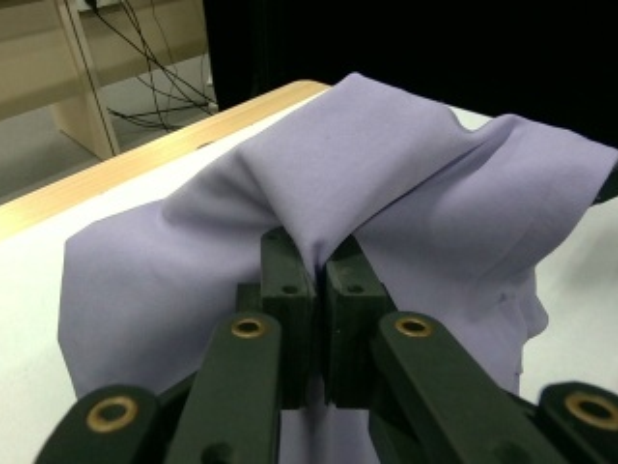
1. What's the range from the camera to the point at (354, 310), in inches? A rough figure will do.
3 inches
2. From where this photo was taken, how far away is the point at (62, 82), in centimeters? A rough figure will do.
143 centimeters
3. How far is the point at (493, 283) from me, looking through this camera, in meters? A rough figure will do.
0.13 meters
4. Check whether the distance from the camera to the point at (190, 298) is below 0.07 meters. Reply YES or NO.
NO
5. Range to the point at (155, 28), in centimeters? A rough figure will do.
155 centimeters
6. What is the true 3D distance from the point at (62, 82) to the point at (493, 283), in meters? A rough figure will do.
1.70 meters
